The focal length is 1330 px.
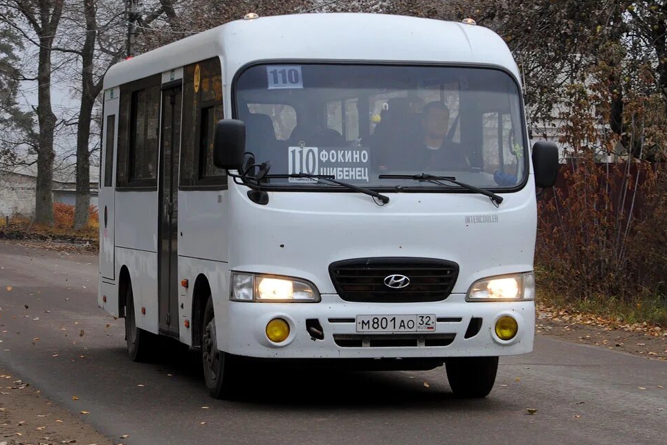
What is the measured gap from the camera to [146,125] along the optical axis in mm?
11941

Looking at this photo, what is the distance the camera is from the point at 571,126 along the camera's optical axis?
60.5 ft

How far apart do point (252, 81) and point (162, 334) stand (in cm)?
284

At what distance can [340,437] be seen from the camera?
810 cm

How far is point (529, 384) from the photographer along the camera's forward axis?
10.8 m

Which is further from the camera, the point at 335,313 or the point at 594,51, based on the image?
the point at 594,51

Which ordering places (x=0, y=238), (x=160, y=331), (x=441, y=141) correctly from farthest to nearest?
(x=0, y=238), (x=160, y=331), (x=441, y=141)

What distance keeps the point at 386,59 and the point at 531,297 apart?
6.51ft

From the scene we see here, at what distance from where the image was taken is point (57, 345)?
13.7 meters

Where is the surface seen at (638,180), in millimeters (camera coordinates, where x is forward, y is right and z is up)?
(18035, 4147, 573)

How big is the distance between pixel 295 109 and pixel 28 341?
236 inches

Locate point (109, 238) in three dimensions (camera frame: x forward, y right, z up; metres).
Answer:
(13.26, -2.23, -0.16)

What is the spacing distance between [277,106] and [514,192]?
1.78 metres

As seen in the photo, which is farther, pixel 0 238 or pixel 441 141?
pixel 0 238

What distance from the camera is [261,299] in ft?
29.2

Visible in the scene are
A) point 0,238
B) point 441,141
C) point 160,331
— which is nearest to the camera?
point 441,141

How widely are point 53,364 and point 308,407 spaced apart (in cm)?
361

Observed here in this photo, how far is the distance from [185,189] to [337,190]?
182cm

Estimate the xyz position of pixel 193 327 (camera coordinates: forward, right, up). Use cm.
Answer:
(1014, -107, -80)

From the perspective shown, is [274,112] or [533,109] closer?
[274,112]

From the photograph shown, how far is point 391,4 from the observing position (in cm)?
2948

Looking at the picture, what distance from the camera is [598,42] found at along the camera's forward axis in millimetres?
20855

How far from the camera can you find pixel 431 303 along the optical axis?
29.6 ft
